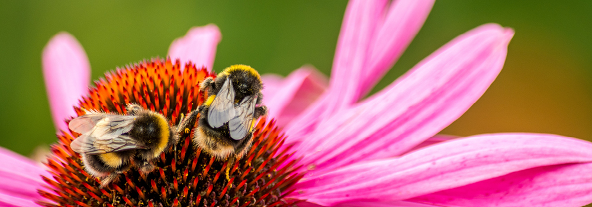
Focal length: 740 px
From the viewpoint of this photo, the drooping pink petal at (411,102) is 0.111 m away.
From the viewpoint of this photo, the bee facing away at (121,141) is 0.097 m away.
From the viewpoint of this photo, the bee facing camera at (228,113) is 0.099 m away.
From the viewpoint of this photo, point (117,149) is 0.096 m away.
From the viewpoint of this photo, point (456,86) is 0.108 m away.
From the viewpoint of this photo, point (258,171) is 0.109 m away.
